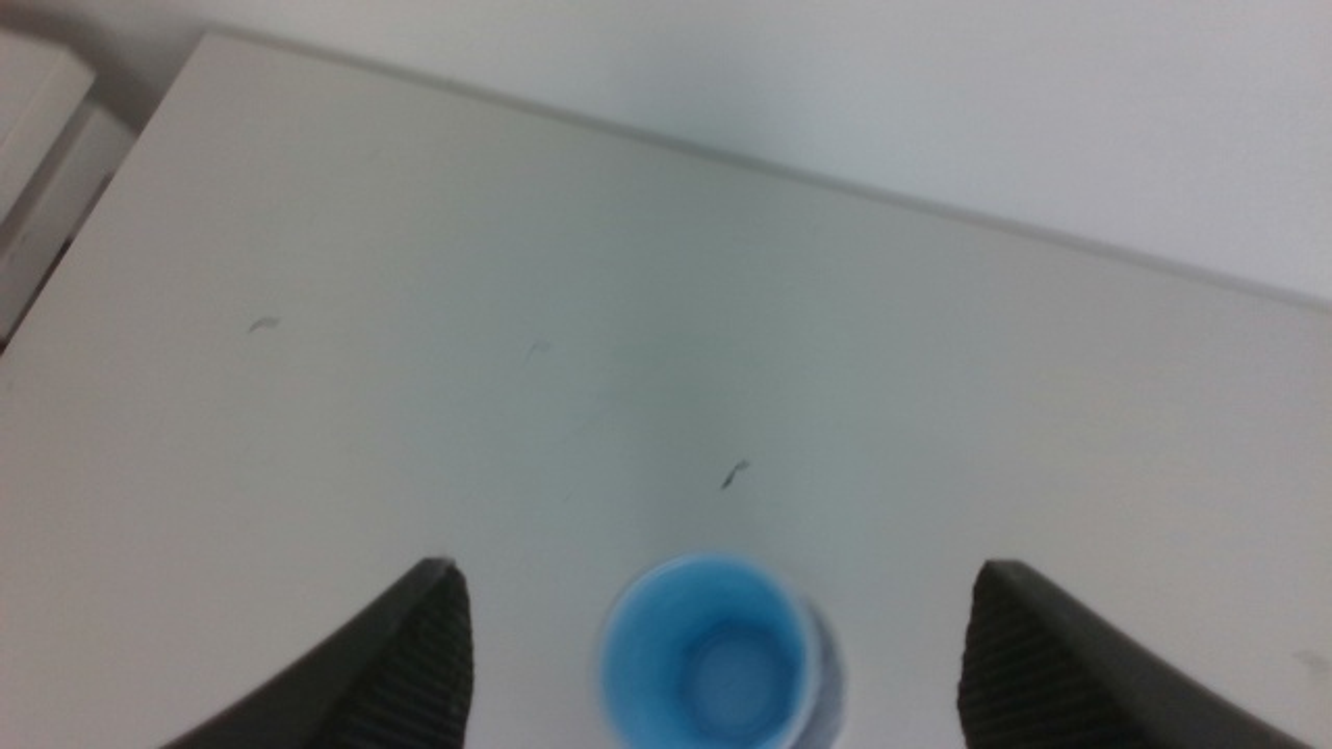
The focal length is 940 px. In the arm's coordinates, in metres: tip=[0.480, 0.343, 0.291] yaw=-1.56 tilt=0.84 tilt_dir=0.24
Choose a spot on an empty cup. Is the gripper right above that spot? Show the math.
Empty cup: at (710, 670)
Where the gripper would land: below the image
Offset right in the image ≈ -0.053 m
Offset up in the image ≈ 0.033 m
Image right, in the arm's axes = (cos(yaw), sin(yaw)) = (cos(-1.56), sin(-1.56)) = (0.011, -1.000)
Image up, in the arm's axes = (-sin(yaw), cos(yaw)) = (1.000, 0.011)
Move = offset right · image right + offset up · image up = -0.053 · (0.011, -1.000) + 0.033 · (1.000, 0.011) = (0.032, 0.053) m
Target = tip + move = (0.480, 0.343) + (0.032, 0.053) = (0.512, 0.396) m
Length of the move = √(0.032² + 0.053²) = 0.062 m
Lined up (within 0.02 m)? 0.062 ≥ 0.02, so no
